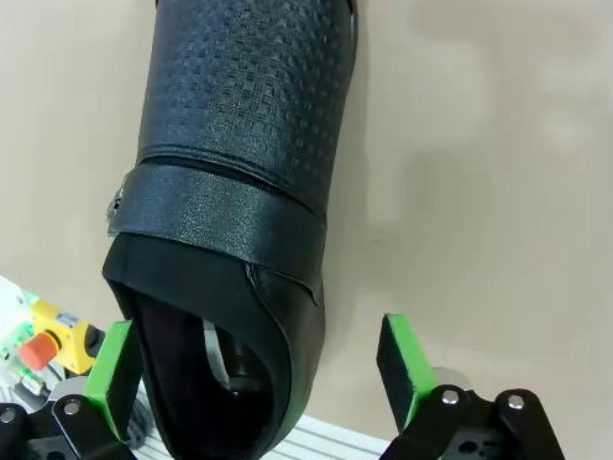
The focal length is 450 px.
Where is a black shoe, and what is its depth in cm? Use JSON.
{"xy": [230, 142], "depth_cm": 13.2}
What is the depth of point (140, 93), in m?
0.224
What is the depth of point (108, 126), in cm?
24.0
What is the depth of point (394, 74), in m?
0.174
